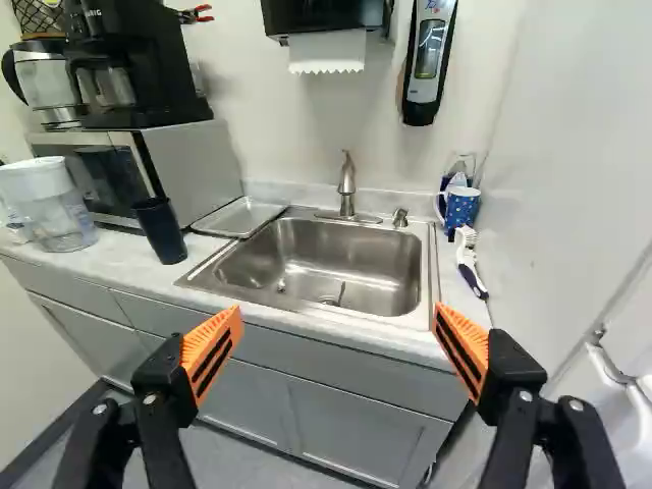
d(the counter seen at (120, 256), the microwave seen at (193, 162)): 0.360 m
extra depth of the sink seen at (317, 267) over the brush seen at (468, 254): 0.289 m
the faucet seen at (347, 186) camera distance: 0.840 m
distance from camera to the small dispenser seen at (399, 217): 0.858 m
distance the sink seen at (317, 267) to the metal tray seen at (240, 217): 0.349 m
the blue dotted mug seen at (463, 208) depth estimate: 0.713 m
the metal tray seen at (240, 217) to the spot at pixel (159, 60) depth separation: 0.262 m
